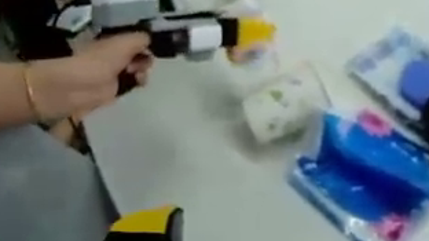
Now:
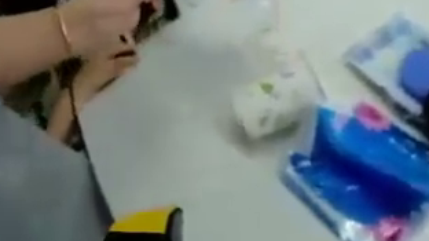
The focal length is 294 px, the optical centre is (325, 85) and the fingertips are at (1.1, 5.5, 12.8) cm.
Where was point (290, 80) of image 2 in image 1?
[297, 88]
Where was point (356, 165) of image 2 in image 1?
[361, 168]
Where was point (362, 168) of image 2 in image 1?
[366, 170]
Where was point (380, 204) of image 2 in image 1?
[383, 202]
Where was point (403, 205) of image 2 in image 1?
[404, 203]
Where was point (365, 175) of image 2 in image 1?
[369, 177]
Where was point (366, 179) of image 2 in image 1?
[370, 180]
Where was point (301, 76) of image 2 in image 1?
[308, 84]
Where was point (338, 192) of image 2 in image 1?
[344, 192]
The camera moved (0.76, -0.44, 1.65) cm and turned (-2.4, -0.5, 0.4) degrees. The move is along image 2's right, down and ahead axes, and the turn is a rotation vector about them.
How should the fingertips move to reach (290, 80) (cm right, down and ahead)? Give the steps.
Match in image 1: (297, 88)
Lens distortion: small
With the camera's turn undone = (297, 88) rotated by (2.4, 0.5, -0.4) degrees = (300, 76)
Parallax in x = 300 − 290 = 10 px
Pixels from centre = 300 − 325 = -25 px
Depth = (focal length × move right − pixels from centre × move ahead) ÷ parallax = (294 × 0.76 − (-25) × 1.65) ÷ 10 = (223.44 − (-41.25)) ÷ 10 = 264.69 ÷ 10 = 26.5 cm
Right of the camera ≈ -3.3 cm
Down from the camera ≈ -0.5 cm
From the fingertips = (right, down, depth) − fingertips = (-3.3, -0.5, 26.5) − (1.1, 5.5, 12.8) = (-4.4, -6.0, 13.7) cm
Between the fingers? no
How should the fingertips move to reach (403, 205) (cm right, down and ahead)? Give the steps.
Match in image 1: (404, 203)
Lens distortion: noticeable, but triangulation still works here
With the camera's turn undone = (404, 203) rotated by (2.4, 0.5, -0.4) degrees = (406, 189)
Parallax in y = 189 − 205 = -16 px
Pixels from centre = 189 − 85 = 104 px
Depth = (focal length × move down − pixels from centre × move ahead) ÷ parallax = (294 × (-0.44) − 104 × 1.65) ÷ (-16) = (-129.36 − 171.6) ÷ (-16) = -300.96 ÷ (-16) = 18.8 cm
Right of the camera ≈ 5.4 cm
Down from the camera ≈ 8.4 cm
From the fingertips = (right, down, depth) − fingertips = (5.4, 8.4, 18.8) − (1.1, 5.5, 12.8) = (4.3, 2.9, 6.0) cm
Between the fingers? no
